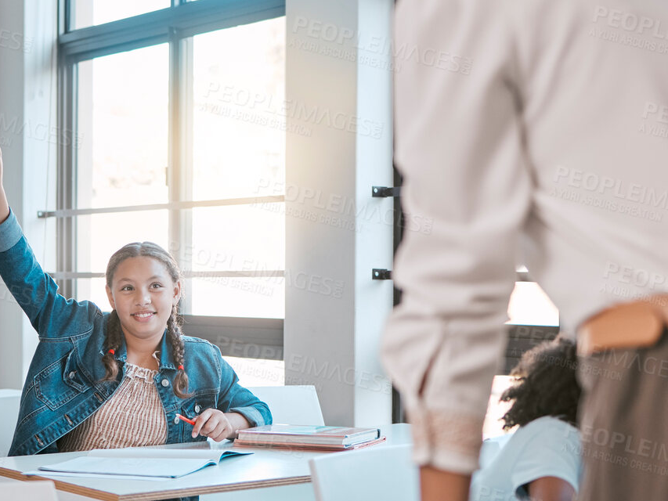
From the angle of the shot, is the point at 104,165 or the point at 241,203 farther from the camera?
the point at 104,165

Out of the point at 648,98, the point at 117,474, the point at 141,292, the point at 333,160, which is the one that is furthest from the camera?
the point at 333,160

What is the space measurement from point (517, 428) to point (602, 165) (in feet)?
4.40

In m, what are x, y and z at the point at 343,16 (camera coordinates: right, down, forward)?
(0.03, -0.88, 4.32)

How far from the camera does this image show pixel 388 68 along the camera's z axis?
440 centimetres

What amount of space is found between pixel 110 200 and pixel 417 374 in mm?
5107

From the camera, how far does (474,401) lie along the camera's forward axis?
929 millimetres

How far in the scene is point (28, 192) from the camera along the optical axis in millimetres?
6044

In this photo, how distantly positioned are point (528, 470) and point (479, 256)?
1.09 metres

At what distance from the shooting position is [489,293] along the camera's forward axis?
0.93 m

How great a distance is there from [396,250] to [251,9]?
136cm

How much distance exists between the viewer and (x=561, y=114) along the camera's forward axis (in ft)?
2.92

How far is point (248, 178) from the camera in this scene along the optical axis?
507 centimetres

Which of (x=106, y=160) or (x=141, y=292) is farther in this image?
(x=106, y=160)

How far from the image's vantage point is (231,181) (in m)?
5.16

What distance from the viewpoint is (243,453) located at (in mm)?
3024

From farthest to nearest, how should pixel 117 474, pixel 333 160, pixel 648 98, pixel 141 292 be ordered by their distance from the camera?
1. pixel 333 160
2. pixel 141 292
3. pixel 117 474
4. pixel 648 98

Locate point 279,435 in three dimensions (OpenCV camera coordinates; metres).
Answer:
(-0.15, 0.52, 3.18)

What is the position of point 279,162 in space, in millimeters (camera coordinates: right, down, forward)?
(-234, -378, 4885)

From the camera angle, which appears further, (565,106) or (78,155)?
(78,155)

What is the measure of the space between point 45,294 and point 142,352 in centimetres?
33

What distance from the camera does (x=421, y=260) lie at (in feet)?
3.08

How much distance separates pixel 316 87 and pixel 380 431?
157cm
